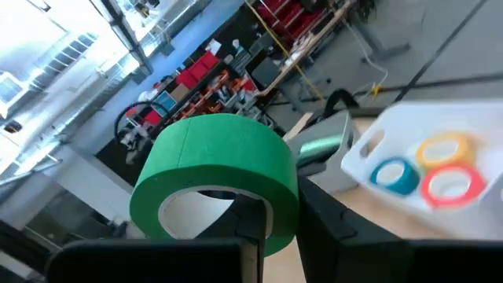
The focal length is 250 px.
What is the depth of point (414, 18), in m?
3.17
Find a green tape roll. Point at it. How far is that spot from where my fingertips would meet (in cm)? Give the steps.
Where the fingertips would meet: pixel (276, 185), depth ≈ 10.9 cm
Green tape roll: pixel (217, 152), depth ≈ 7.7 cm
Ahead = object depth - fingertip depth = 7.7 - 10.9 = -3.2 cm
Right of the fingertips ≈ -2.1 cm
Down from the fingertips ≈ -1.5 cm
Distance = √(ahead² + right² + down²) = √((-3.2)² + (-2.1)² + (-1.5)²) = 4.1 cm
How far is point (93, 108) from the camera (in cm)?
406.9
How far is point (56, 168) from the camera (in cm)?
419.9
